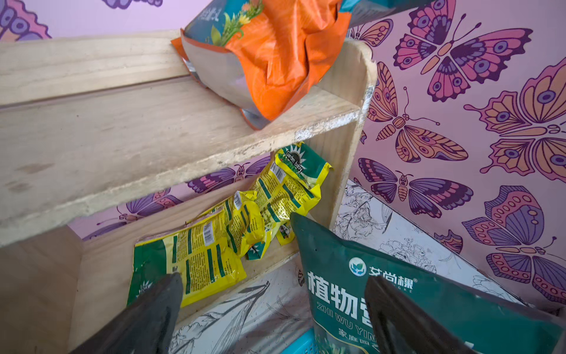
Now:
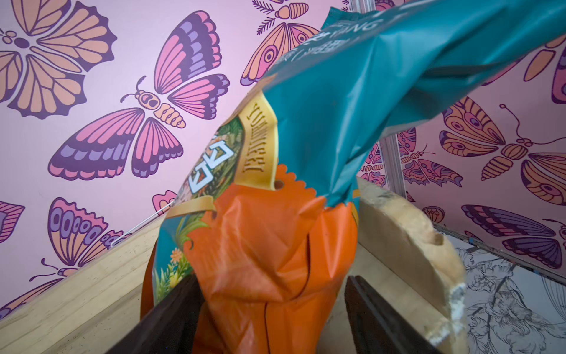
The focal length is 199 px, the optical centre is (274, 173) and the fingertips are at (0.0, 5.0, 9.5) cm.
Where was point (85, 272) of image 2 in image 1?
[78, 42]
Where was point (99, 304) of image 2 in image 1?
[97, 82]
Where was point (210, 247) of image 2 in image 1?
out of view
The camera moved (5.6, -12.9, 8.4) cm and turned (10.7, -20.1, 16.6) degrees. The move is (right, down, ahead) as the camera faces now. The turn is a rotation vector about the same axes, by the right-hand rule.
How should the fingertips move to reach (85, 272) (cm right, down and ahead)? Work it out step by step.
Match in image 1: (78, 42)
Lens distortion: small, but non-square pixels can throw off triangulation
Estimated depth ≈ 20.4 cm
Right of the camera ≈ -19.4 cm
Down from the camera ≈ 9.6 cm
From the fingertips = (right, down, depth) − fingertips = (-19.4, 9.6, 20.4) − (0.0, 5.0, 9.5) = (-19.4, 4.6, 10.9) cm
Between the fingers? no
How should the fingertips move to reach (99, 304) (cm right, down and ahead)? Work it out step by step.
Match in image 1: (97, 82)
Lens distortion: small, but non-square pixels can throw off triangulation
Estimated depth ≈ 21.1 cm
Right of the camera ≈ -18.6 cm
Down from the camera ≈ 13.1 cm
From the fingertips = (right, down, depth) − fingertips = (-18.6, 13.1, 21.1) − (0.0, 5.0, 9.5) = (-18.6, 8.1, 11.6) cm
Between the fingers? no
